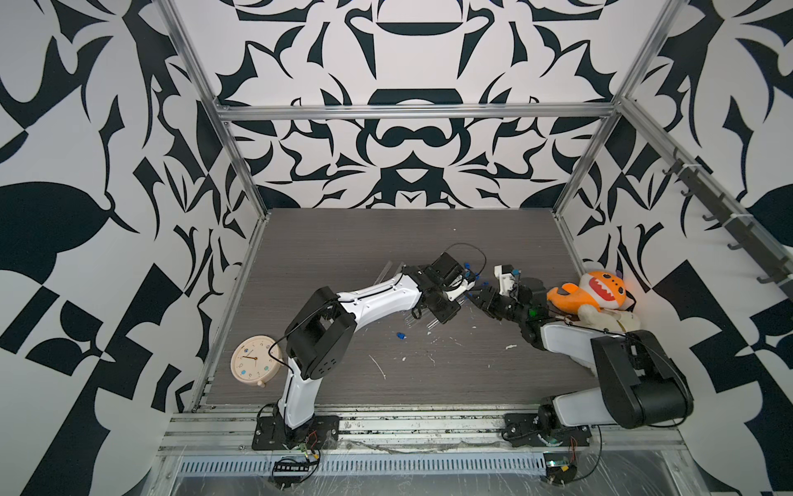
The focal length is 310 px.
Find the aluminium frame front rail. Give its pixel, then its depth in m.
(485, 431), 0.763 m
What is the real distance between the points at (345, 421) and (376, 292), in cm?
41.3
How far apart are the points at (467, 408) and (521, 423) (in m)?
0.130
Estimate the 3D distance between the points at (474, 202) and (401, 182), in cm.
31.8
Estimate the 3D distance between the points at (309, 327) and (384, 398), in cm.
40.3
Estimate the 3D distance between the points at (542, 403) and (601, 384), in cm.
25.5
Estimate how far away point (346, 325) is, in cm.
48.2
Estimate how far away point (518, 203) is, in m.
1.288
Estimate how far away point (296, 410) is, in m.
0.597
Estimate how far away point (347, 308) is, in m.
0.514
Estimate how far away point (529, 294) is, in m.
0.730
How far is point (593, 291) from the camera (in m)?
0.922
